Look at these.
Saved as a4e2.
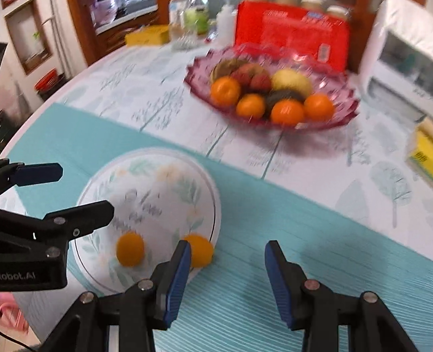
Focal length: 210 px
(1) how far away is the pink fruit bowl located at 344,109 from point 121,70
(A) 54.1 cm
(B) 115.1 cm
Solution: (A)
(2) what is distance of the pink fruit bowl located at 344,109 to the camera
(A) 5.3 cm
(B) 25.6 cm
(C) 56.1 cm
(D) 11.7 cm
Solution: (B)
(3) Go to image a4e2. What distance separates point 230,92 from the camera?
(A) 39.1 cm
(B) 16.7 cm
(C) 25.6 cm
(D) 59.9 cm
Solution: (C)
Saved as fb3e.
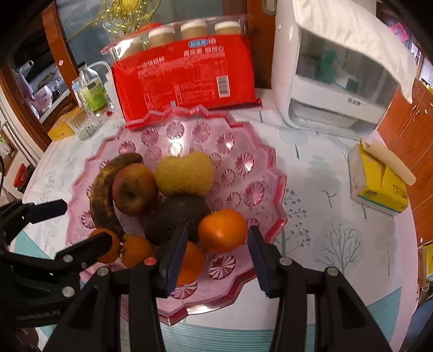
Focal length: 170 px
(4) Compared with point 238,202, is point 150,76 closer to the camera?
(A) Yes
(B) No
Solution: (B)
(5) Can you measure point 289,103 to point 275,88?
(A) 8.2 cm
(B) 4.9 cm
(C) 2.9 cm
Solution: (A)
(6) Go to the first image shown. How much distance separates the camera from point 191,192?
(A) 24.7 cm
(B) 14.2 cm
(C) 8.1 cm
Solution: (A)
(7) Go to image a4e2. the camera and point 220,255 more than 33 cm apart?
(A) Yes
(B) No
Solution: (B)
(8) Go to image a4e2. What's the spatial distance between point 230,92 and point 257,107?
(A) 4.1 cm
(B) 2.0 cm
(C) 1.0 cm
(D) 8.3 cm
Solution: (A)
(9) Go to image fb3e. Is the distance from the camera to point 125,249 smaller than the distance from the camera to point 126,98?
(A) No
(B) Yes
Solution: (B)
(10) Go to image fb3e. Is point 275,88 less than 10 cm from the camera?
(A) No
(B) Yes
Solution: (A)
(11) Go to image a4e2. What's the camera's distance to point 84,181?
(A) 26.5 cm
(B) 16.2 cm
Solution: (A)
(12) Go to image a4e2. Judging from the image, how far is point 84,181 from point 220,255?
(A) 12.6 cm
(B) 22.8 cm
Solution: (B)
